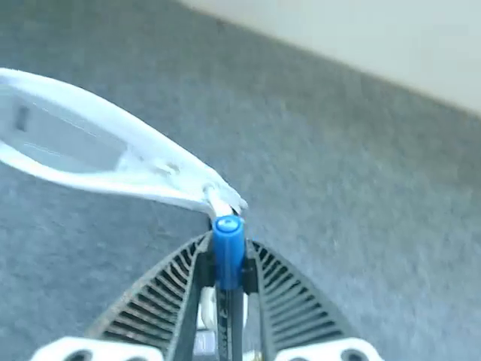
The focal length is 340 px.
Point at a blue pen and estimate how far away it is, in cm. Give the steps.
Pixel: (227, 249)
Endpoints: (229, 215), (229, 289)
Size in the image = 289 - 215 = 74 px
Real size ≈ 2.7 cm
Distance = focal length × real size / size in the image = 340 × 2.7 / 74 = 12.4 cm
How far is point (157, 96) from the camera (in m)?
0.415
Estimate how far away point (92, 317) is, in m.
0.308
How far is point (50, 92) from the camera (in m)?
0.150
